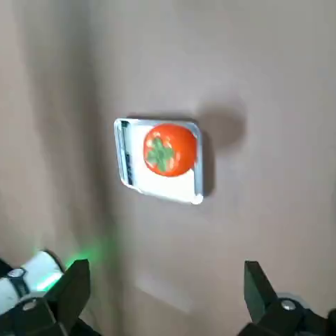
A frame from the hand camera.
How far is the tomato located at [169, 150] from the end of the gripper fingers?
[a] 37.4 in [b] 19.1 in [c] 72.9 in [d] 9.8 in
d
